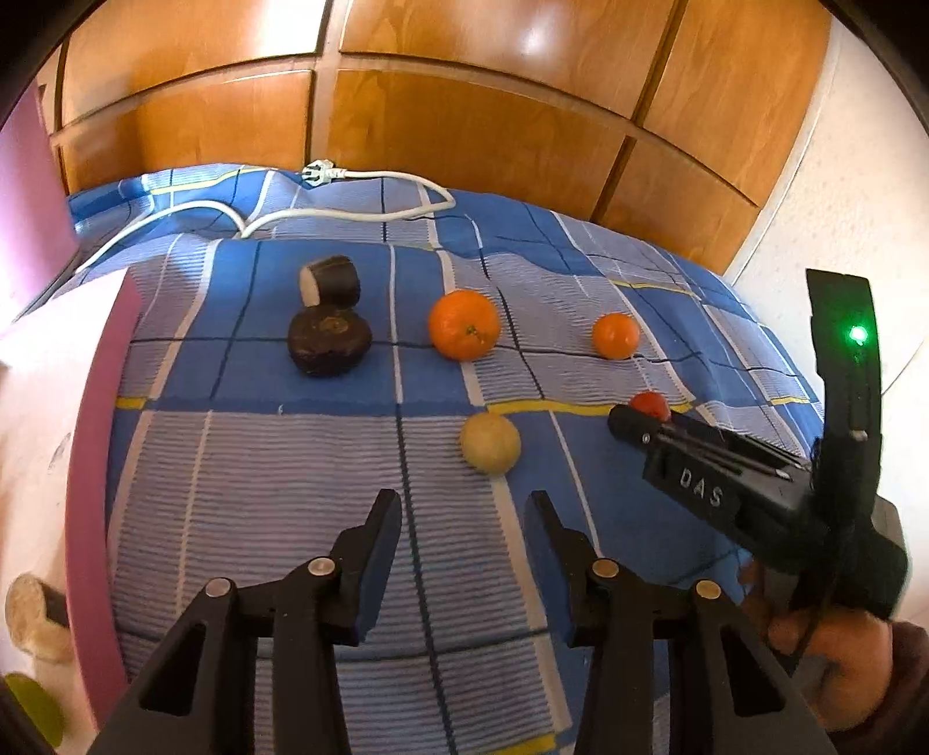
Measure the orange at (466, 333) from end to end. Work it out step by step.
Actual span ≈ 3.8 cm
Opposite edges: (452, 291), (475, 359)
Apparent span = √((475 − 452)² + (359 − 291)²) = 72 px
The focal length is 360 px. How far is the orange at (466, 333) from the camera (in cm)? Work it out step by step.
Depth = focal length × actual span / apparent span = 360 × 3.8 / 72 = 19.0 cm
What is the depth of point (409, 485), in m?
0.144
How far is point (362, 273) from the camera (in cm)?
22.3
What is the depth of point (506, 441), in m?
0.149
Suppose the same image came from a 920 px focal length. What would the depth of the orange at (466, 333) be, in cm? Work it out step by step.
Depth = focal length × actual span / apparent span = 920 × 3.8 / 72 = 48.6 cm
